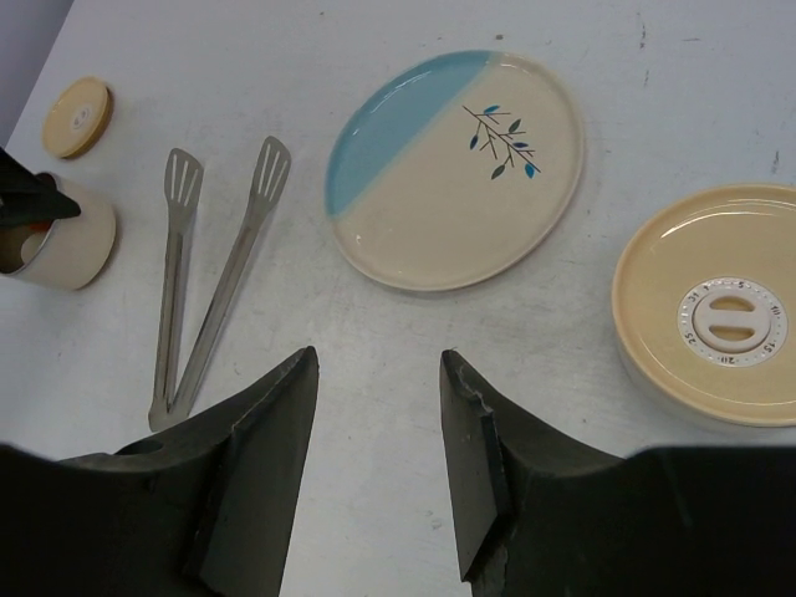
gap fingertips the blue-and-white plate at 454,168: 10.4 inches
